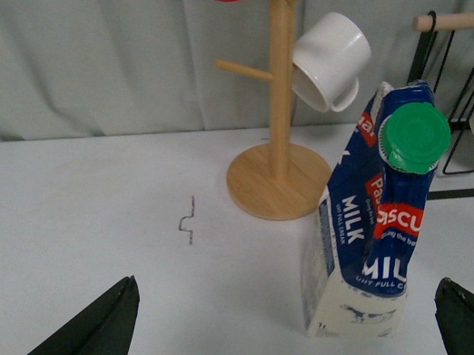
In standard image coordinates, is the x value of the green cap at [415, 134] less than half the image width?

no

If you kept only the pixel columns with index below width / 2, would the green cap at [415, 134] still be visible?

no

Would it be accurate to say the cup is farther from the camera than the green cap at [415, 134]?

yes

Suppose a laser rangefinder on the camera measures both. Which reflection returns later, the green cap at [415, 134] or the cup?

the cup

